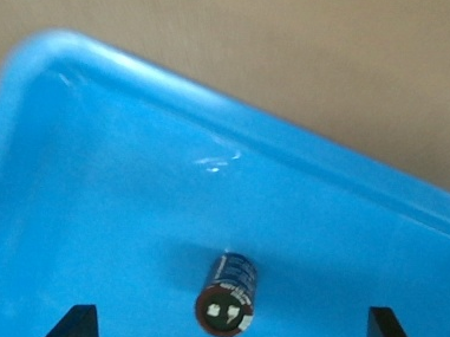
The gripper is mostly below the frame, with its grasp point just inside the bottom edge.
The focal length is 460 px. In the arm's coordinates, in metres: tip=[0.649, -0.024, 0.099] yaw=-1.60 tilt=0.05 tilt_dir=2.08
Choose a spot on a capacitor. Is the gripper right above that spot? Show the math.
Capacitor: pixel (225, 306)
Where the gripper would land: (251, 243)
Error right in the picture ≈ -0.011 m
Error up in the picture ≈ -0.018 m
Picture right, in the arm's axes = (cos(yaw), sin(yaw)) = (cos(-1.60), sin(-1.60)) = (-0.029, -1.000)
Picture up, in the arm's axes = (-sin(yaw), cos(yaw)) = (1.000, -0.029)
Move = error right × picture right + error up × picture up = -0.011 × (-0.029, -1.000) + (-0.018) × (1.000, -0.029) = (-0.018, 0.012) m
Target = tip + move = (0.649, -0.024) + (-0.018, 0.012) = (0.631, -0.012) m
Distance to move = √((-0.018)² + 0.012²) = 0.022 m
Lined up (within 0.02 m)? 0.022 ≥ 0.02, so no
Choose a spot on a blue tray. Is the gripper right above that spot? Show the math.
Blue tray: pixel (117, 174)
Where the gripper would land: (251, 243)
Error right in the picture ≈ -0.078 m
Error up in the picture ≈ 0.043 m
Picture right, in the arm's axes = (cos(yaw), sin(yaw)) = (cos(-1.60), sin(-1.60)) = (-0.029, -1.000)
Picture up, in the arm's axes = (-sin(yaw), cos(yaw)) = (1.000, -0.029)
Move = error right × picture right + error up × picture up = -0.078 × (-0.029, -1.000) + 0.043 × (1.000, -0.029) = (0.045, 0.077) m
Target = tip + move = (0.649, -0.024) + (0.045, 0.077) = (0.694, 0.053) m
Distance to move = √(0.045² + 0.077²) = 0.089 m
Lined up (within 0.02 m)? 0.089 ≥ 0.02, so no
